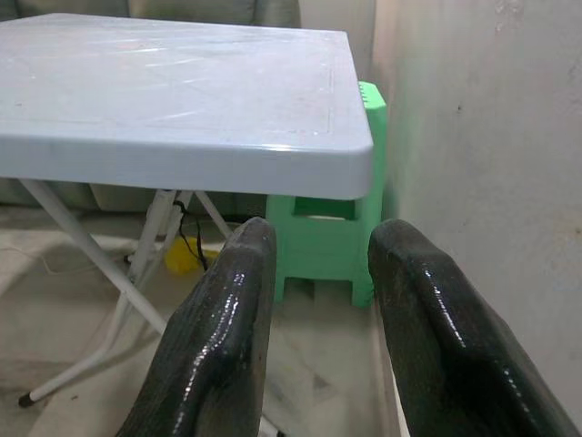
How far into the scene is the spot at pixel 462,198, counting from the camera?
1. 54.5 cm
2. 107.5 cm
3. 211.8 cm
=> 1. 54.5 cm
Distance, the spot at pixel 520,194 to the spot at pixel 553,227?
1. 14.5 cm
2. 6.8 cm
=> 2. 6.8 cm
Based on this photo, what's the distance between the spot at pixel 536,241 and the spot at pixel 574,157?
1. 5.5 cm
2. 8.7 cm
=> 2. 8.7 cm
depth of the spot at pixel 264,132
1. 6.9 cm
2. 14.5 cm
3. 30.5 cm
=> 3. 30.5 cm
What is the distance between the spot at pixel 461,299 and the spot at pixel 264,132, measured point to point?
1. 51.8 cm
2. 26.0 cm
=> 2. 26.0 cm
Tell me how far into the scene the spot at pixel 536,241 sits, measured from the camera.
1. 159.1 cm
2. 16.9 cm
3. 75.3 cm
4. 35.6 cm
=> 4. 35.6 cm
